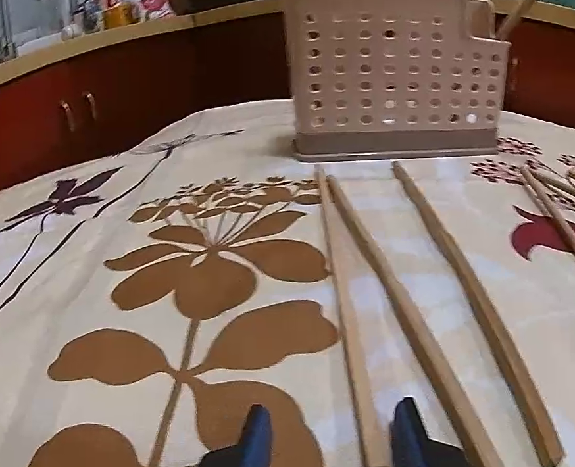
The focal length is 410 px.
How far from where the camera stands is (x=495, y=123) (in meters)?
0.322

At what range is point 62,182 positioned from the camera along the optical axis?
410 millimetres

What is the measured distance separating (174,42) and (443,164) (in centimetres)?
86.9

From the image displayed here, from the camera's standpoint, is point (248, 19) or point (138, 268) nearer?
point (138, 268)

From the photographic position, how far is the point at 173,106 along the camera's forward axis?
97.9 centimetres

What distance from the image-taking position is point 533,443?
0.327 feet

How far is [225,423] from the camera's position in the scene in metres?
0.127

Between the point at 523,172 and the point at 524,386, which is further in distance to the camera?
the point at 523,172

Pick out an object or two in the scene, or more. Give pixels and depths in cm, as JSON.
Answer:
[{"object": "pale wooden chopstick", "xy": [350, 327], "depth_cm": 15.9}, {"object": "beige perforated plastic utensil holder", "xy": [393, 77], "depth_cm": 29.7}]

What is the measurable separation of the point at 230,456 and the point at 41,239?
275 mm

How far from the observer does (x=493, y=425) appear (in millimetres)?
110

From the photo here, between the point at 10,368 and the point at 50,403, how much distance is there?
1.71 inches

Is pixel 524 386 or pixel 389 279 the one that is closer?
pixel 524 386

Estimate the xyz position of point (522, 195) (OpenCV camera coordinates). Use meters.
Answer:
(0.169, -0.035, 0.259)

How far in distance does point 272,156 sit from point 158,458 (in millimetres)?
280

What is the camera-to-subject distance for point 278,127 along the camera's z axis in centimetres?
45.1

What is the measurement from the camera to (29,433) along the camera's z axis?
0.126 metres

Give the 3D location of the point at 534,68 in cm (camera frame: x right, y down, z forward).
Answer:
(44.3, -33.8, 61.4)
